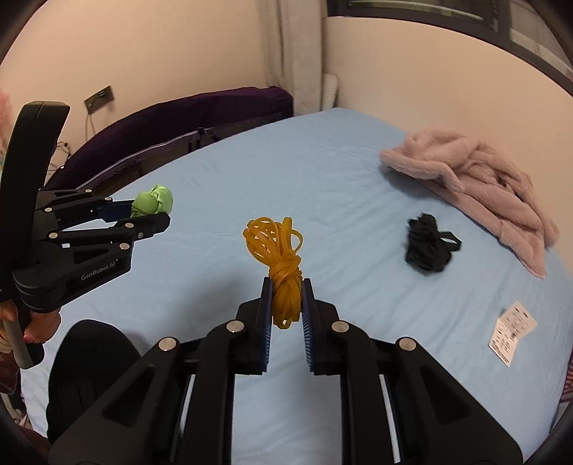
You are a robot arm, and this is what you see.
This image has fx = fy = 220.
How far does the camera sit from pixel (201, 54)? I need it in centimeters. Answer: It's about 82.5 centimeters away.
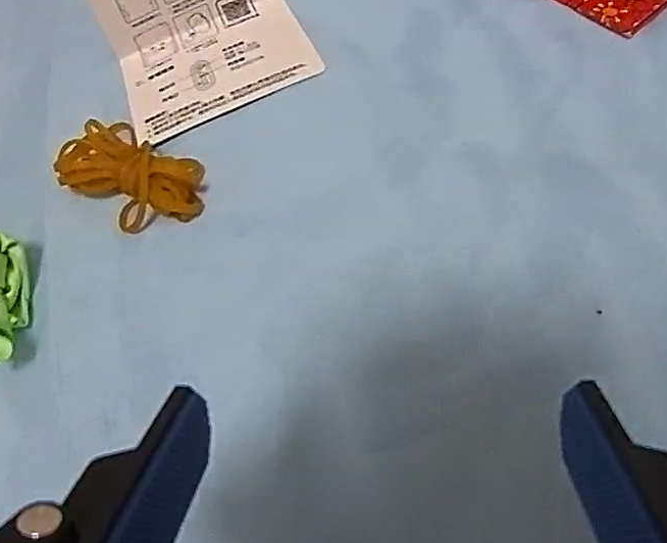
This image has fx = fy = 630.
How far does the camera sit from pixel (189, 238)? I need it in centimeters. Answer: It's about 23.5 centimeters away.
